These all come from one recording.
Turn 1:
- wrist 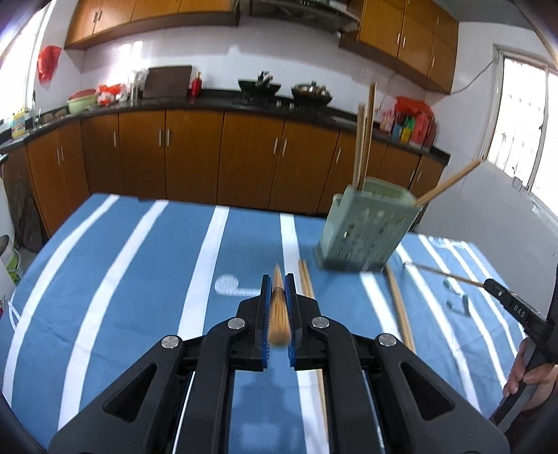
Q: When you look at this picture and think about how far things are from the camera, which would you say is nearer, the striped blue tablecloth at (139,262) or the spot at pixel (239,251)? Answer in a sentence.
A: Depth-wise, of the striped blue tablecloth at (139,262) and the spot at pixel (239,251), the nearer is the striped blue tablecloth at (139,262).
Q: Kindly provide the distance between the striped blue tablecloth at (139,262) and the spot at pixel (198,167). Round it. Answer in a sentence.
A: The estimated distance from the spot at pixel (198,167) to the striped blue tablecloth at (139,262) is 121 cm.
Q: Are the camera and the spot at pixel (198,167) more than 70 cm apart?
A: yes
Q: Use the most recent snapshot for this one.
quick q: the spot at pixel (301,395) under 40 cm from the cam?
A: yes
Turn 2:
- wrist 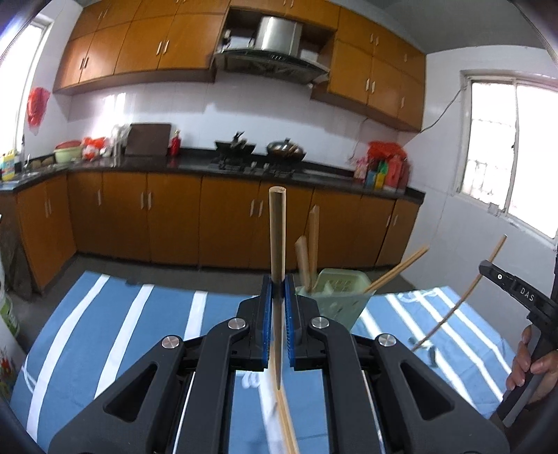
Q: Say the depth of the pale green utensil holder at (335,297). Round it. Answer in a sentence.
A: By my estimate, the pale green utensil holder at (335,297) is 32 cm from the camera.
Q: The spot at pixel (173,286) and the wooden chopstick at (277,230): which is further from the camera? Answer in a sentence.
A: Depth comparison of the spot at pixel (173,286) and the wooden chopstick at (277,230): the farther is the spot at pixel (173,286).
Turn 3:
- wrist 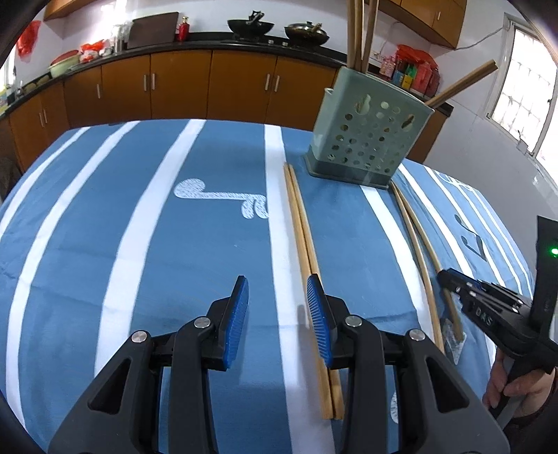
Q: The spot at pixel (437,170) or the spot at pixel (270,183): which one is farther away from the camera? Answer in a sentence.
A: As for the spot at pixel (437,170) and the spot at pixel (270,183), the farther away is the spot at pixel (437,170).
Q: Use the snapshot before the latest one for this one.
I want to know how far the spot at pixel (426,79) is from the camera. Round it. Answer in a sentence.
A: From the lens, the spot at pixel (426,79) is about 149 cm away.
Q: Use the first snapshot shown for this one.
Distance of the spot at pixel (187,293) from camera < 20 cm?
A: no
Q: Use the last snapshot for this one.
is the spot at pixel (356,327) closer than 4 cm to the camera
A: no
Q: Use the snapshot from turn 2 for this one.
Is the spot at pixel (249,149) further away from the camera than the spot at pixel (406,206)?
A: no
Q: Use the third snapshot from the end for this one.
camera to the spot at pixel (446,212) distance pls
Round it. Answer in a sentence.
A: The distance from the camera to the spot at pixel (446,212) is 156 cm.
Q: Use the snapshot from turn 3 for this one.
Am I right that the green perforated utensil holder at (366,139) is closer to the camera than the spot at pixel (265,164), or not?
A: yes
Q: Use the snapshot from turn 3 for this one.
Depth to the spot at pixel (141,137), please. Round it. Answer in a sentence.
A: Measured from the camera, the spot at pixel (141,137) is 27 cm away.
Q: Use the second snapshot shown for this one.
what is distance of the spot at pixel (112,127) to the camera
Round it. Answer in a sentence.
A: The photo places the spot at pixel (112,127) at a depth of 133 cm.
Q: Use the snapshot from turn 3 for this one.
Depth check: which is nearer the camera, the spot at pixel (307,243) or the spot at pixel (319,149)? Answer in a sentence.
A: Looking at the spot at pixel (307,243) and the spot at pixel (319,149), the camera sits closer to the spot at pixel (307,243).
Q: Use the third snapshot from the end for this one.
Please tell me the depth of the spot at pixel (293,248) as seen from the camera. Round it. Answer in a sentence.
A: The camera sees the spot at pixel (293,248) at a depth of 37 cm.
